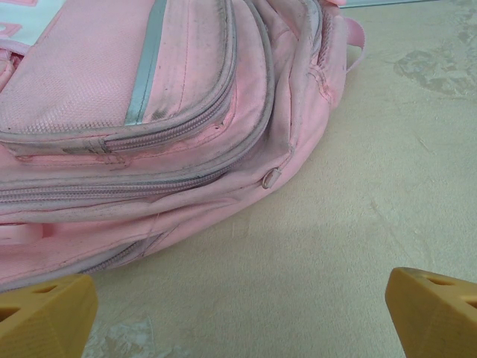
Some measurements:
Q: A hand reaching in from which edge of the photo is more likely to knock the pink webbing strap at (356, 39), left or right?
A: right
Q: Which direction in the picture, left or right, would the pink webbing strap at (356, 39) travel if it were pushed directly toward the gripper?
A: left
